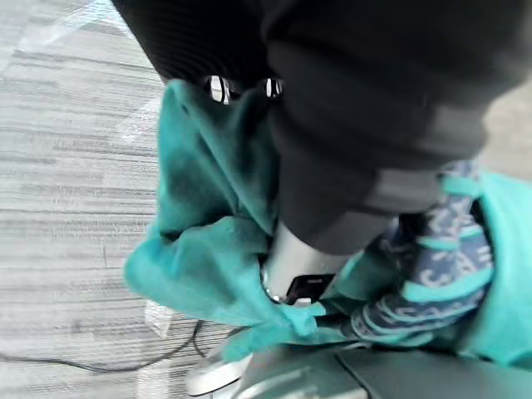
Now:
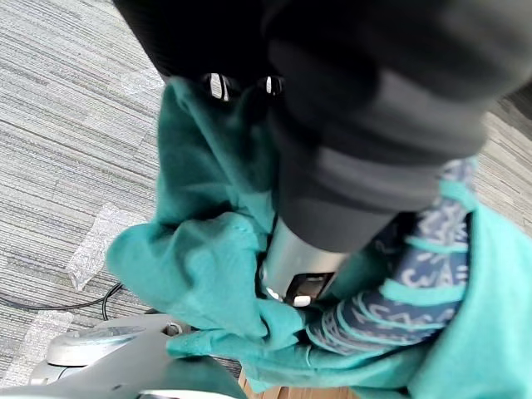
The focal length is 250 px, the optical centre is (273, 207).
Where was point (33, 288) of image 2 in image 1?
[126, 349]
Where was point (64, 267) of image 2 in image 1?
[143, 321]
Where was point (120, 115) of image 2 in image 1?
[132, 166]
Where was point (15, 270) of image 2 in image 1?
[103, 340]
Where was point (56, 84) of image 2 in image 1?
[62, 159]
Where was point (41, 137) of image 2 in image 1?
[72, 213]
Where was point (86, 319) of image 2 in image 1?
[181, 359]
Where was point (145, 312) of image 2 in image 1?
[228, 334]
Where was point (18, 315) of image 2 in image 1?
[123, 377]
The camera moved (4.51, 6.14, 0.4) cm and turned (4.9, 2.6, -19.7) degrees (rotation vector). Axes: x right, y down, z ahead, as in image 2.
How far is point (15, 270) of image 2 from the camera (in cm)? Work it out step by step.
Same point in image 1: (103, 340)
Lens distortion: small
Without the rotation = (103, 340) rotated by (-4.9, -2.6, 19.7) degrees = (36, 300)
Disparity in y = 300 - 270 = 30 px
Pixels from centre = 300 - 207 = 93 px
Depth = (focal length * move down - pixels from centre * move ahead) / disparity = (250 * 6.14 - 93 * 0.4) / 30 = (1535 - 37.2) / 30 = 1497.8 / 30 = 49.9 cm
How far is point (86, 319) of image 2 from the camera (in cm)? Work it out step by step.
Same point in image 1: (181, 359)
Lens distortion: small
Without the rotation = (181, 359) rotated by (-4.9, -2.6, 19.7) degrees = (109, 347)
Disparity in y = 347 - 319 = 28 px
Pixels from centre = 347 - 207 = 140 px
Depth = (focal length * move down - pixels from centre * move ahead) / disparity = (250 * 6.14 - 140 * 0.4) / 28 = (1535 - 56) / 28 = 1479 / 28 = 52.8 cm
